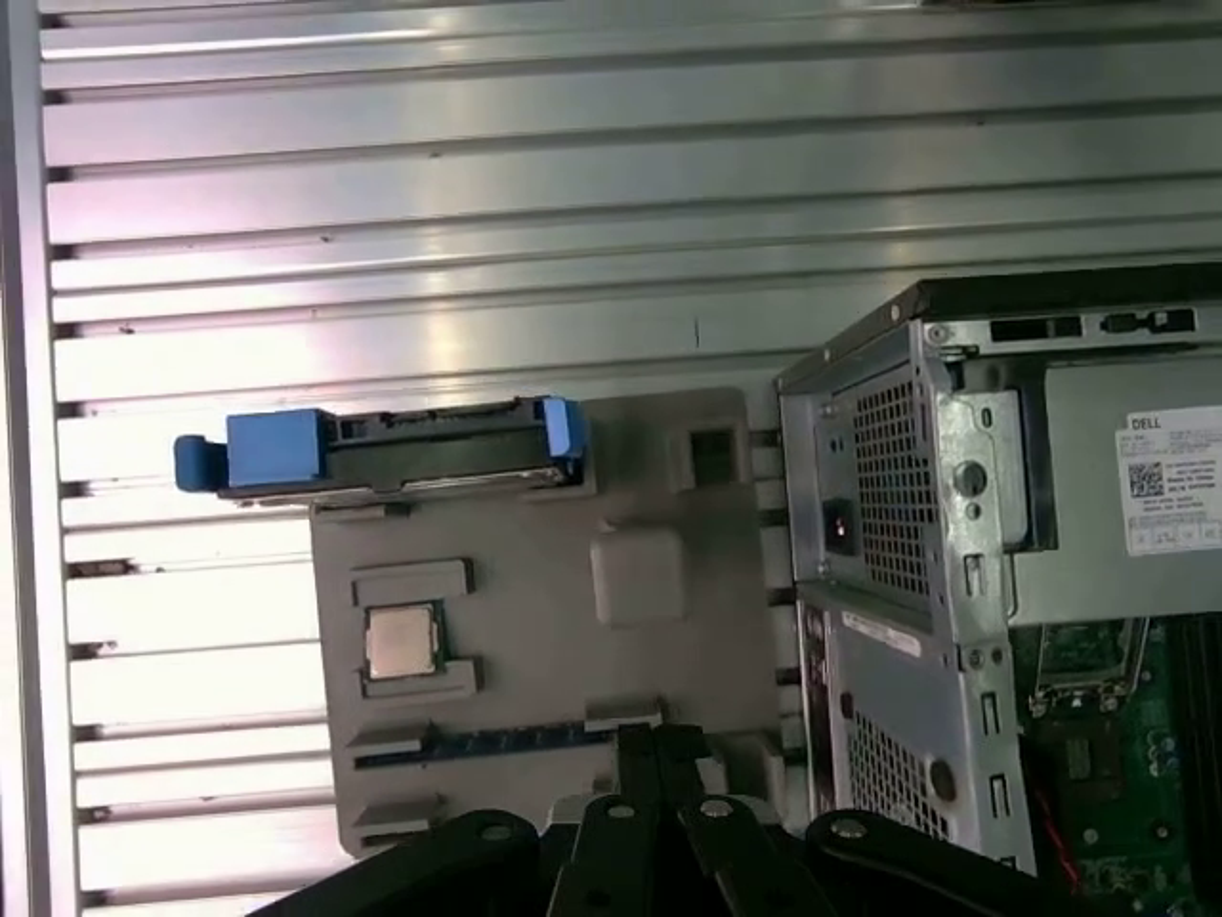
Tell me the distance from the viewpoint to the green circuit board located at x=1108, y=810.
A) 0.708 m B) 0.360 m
B

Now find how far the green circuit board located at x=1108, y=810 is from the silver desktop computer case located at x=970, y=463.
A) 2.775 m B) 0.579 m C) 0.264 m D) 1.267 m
C

